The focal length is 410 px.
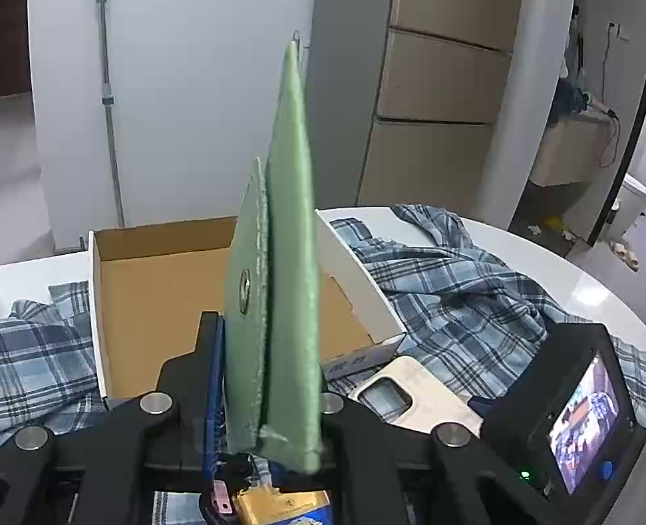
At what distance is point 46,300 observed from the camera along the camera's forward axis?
319 millimetres

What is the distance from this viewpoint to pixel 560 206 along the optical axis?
2440mm

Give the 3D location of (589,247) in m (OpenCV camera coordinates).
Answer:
(1.784, -0.038, 2.294)

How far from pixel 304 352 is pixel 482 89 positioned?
1301mm

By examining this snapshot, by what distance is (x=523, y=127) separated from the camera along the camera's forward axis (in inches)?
57.84

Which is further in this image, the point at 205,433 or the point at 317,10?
the point at 317,10

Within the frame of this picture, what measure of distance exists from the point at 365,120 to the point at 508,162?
2.640ft

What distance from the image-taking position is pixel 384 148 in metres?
1.110

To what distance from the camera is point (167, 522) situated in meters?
0.207

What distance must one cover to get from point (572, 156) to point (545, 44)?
705mm

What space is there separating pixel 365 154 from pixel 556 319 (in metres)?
0.846

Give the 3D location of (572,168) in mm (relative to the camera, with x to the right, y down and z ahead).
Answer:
(1349, -436, 1836)

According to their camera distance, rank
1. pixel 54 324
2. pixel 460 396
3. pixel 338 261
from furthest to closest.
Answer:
pixel 338 261 → pixel 460 396 → pixel 54 324

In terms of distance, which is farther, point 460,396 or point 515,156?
point 515,156

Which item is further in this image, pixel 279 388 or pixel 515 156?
pixel 515 156

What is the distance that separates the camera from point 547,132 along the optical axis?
1.608 metres

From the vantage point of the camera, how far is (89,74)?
1.008 metres

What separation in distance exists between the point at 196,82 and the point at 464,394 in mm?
1234

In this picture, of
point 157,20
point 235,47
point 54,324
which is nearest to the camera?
point 54,324

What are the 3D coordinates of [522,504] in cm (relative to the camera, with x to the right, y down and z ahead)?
(3.7, 4.2, 5.6)

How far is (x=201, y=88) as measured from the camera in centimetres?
122.1

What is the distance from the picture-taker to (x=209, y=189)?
4.825 ft

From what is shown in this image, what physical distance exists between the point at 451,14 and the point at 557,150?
1.068 meters
